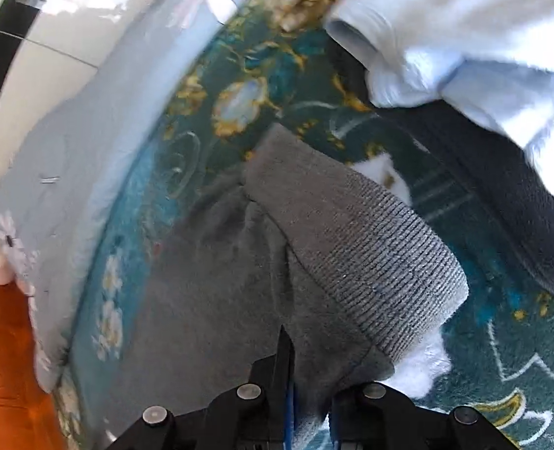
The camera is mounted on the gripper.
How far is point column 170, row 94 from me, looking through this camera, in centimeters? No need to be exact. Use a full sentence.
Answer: The range from the camera to point column 170, row 94 is 39 centimeters.
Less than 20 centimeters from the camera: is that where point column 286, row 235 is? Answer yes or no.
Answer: Yes.
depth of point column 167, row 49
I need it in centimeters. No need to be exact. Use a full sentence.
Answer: The camera is separated from point column 167, row 49 by 36 centimeters.
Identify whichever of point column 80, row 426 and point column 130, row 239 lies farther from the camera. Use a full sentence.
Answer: In this photo, of point column 80, row 426 and point column 130, row 239, the more distant one is point column 80, row 426.
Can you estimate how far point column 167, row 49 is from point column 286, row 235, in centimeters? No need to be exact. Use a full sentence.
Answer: Going straight from point column 286, row 235 to point column 167, row 49 covers 38 centimeters.
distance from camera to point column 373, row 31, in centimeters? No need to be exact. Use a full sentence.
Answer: In this image, the depth of point column 373, row 31 is roughly 9 centimeters.
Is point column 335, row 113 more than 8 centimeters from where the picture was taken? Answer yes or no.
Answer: Yes.
